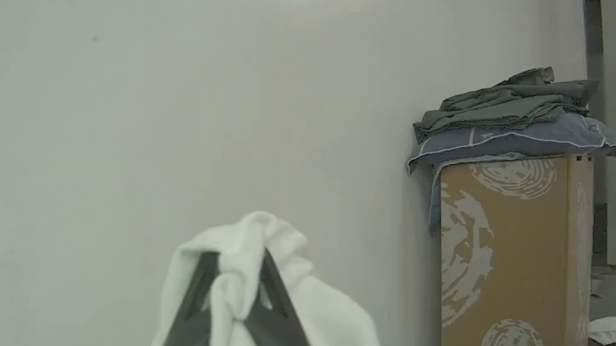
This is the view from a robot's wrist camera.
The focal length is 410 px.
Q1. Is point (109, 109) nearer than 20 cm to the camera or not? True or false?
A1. False.

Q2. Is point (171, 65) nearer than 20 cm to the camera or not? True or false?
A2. False.

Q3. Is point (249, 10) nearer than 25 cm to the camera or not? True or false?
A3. False.

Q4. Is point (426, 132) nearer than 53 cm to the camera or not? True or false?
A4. False.

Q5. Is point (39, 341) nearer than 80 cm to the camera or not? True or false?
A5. True.

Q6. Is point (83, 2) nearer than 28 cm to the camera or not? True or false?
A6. False.

